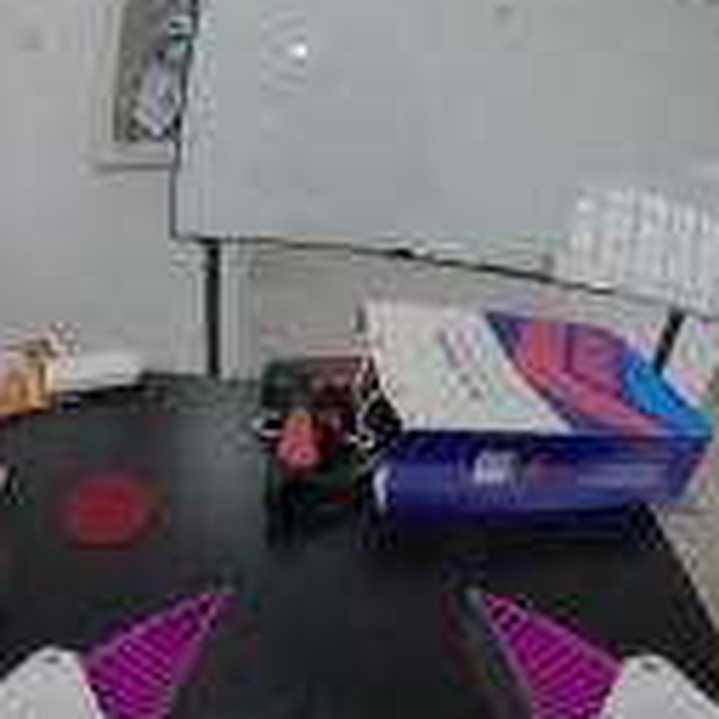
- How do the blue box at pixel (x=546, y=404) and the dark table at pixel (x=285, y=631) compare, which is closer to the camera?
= dark table
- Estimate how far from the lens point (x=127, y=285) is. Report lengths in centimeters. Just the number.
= 130
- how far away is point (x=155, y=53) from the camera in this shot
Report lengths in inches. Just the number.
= 39
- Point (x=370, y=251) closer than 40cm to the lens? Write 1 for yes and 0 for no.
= 0
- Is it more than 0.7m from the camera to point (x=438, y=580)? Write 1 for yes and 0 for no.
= 0
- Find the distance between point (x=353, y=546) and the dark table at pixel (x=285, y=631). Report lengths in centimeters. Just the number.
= 11
